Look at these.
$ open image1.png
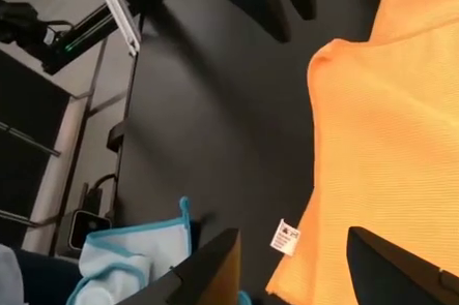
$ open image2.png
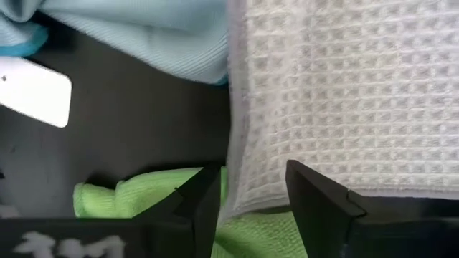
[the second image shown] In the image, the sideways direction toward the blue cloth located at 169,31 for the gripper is left.
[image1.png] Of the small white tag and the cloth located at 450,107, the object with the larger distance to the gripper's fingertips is the cloth.
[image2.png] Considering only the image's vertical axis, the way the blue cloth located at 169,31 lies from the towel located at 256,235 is up.
